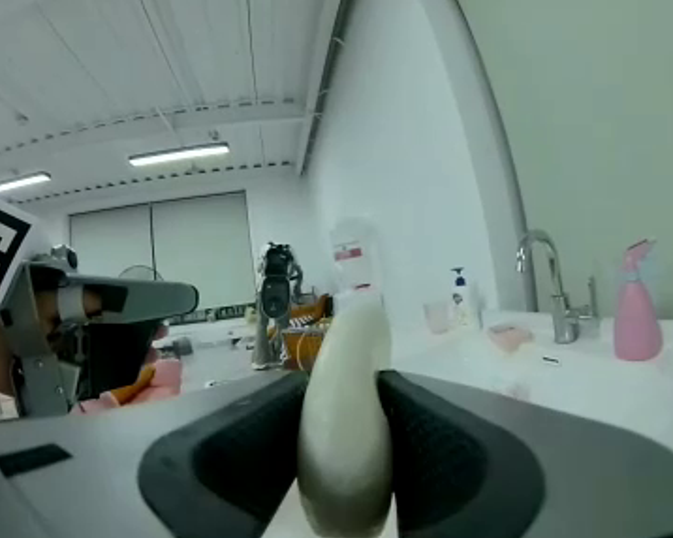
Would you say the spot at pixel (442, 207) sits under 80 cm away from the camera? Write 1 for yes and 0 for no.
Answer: 0
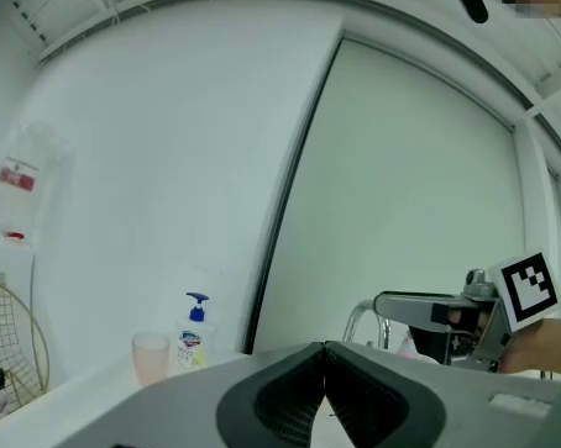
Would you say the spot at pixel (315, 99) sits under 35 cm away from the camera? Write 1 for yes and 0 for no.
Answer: 0
